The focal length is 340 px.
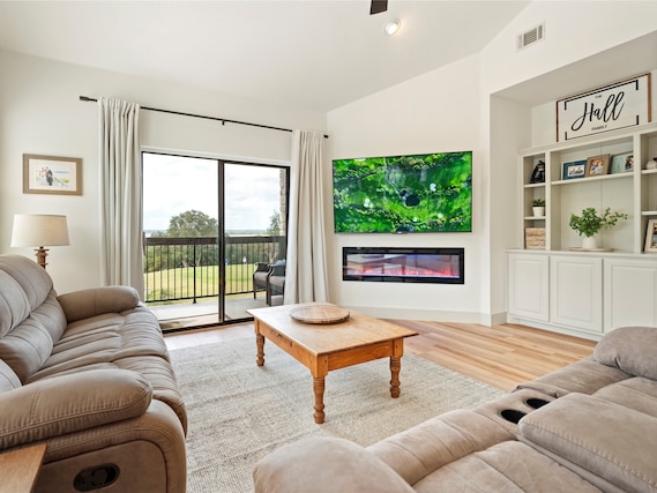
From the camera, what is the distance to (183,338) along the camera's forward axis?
3.59m

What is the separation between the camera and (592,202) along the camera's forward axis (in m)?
3.88

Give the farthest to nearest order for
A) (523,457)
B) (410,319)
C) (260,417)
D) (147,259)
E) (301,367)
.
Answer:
(410,319) > (147,259) > (301,367) > (260,417) > (523,457)

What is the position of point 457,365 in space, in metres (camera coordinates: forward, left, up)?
(2.87, -1.06, -0.98)

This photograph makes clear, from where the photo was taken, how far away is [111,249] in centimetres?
327

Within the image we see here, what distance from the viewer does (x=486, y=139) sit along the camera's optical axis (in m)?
4.01

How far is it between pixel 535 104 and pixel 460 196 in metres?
1.48

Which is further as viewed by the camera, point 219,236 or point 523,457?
point 219,236

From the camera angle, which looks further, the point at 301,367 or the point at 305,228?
the point at 305,228

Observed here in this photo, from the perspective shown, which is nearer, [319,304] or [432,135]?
[319,304]

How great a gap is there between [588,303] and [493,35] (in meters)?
2.98

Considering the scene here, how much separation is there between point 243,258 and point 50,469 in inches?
135

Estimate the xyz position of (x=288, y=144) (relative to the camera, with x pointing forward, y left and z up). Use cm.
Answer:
(444, 53, 132)

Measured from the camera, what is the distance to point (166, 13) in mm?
2812

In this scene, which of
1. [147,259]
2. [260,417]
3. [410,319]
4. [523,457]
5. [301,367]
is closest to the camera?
[523,457]

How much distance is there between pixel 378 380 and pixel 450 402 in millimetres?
530

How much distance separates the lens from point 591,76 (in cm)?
350

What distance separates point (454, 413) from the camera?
1209 millimetres

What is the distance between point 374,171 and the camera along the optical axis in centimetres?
438

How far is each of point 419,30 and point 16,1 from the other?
11.3ft

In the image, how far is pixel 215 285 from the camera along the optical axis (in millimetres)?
4127

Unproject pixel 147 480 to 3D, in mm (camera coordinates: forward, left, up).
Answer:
(1022, 551, -711)

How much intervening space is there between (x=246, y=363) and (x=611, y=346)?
2.40 metres
